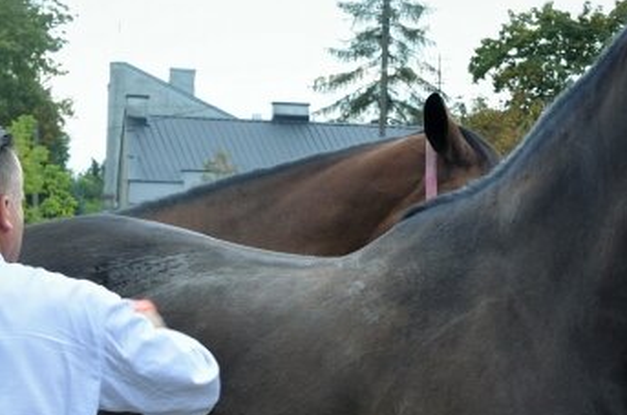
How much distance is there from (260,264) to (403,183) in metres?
1.53

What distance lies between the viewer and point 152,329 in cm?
269

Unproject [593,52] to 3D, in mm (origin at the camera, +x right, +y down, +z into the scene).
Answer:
(6003, -3338, 29652)

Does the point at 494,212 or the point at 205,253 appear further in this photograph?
the point at 205,253

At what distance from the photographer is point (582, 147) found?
3195 millimetres

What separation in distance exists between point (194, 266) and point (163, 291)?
5.4 inches

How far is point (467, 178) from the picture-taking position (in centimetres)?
507

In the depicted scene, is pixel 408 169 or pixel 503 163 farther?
pixel 408 169

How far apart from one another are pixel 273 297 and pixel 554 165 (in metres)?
0.78

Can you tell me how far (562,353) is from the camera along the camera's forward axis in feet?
9.93

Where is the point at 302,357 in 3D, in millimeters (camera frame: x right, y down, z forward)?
(-26, 358, 3278)

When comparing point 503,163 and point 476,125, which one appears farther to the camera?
point 476,125

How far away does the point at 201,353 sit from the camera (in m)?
2.76

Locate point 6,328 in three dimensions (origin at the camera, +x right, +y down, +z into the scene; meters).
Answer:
(-0.57, 0.22, 2.53)

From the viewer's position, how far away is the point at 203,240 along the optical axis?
400 cm

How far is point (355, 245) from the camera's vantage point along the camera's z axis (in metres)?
5.09

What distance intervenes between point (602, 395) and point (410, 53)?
54.4 metres

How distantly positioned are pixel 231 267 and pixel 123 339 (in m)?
1.07

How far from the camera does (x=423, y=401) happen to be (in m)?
3.04

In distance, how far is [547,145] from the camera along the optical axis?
3.25 m

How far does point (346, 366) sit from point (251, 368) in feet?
0.88

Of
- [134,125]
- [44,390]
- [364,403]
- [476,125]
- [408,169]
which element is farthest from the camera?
[134,125]

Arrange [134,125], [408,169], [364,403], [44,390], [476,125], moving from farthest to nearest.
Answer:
1. [134,125]
2. [476,125]
3. [408,169]
4. [364,403]
5. [44,390]
